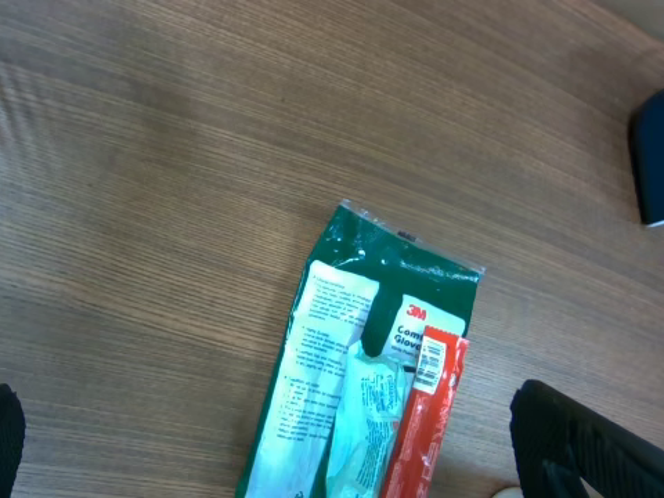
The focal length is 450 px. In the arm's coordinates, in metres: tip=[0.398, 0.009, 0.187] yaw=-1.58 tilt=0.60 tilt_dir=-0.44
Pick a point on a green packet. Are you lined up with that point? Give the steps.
Green packet: at (382, 288)
Where the gripper would land if lowered straight down: (190, 326)
Error right in the picture ≈ 0.131 m
Error up in the picture ≈ 0.025 m
Picture right, in the arm's axes = (cos(yaw), sin(yaw)) = (cos(-1.58), sin(-1.58)) = (-0.009, -1.000)
Picture up, in the arm's axes = (-sin(yaw), cos(yaw)) = (1.000, -0.009)
Move = error right · picture right + error up · picture up = 0.131 · (-0.009, -1.000) + 0.025 · (1.000, -0.009) = (0.024, -0.131) m
Target = tip + move = (0.398, 0.009) + (0.024, -0.131) = (0.422, -0.122) m
Length of the move = √(0.024² + (-0.131)²) = 0.133 m
Lined up (within 0.02 m)? 0.133 ≥ 0.02, so no
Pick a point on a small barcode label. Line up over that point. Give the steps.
Small barcode label: at (432, 358)
Where the gripper would land if lowered straight down: (190, 326)
Error right in the picture ≈ 0.144 m
Error up in the picture ≈ -0.018 m
Picture right, in the arm's axes = (cos(yaw), sin(yaw)) = (cos(-1.58), sin(-1.58)) = (-0.009, -1.000)
Picture up, in the arm's axes = (-sin(yaw), cos(yaw)) = (1.000, -0.009)
Move = error right · picture right + error up · picture up = 0.144 · (-0.009, -1.000) + (-0.018) · (1.000, -0.009) = (-0.019, -0.144) m
Target = tip + move = (0.398, 0.009) + (-0.019, -0.144) = (0.379, -0.135) m
Length of the move = √((-0.019)² + (-0.144)²) = 0.145 m
Lined up before the move (within 0.02 m)? 0.145 ≥ 0.02, so no
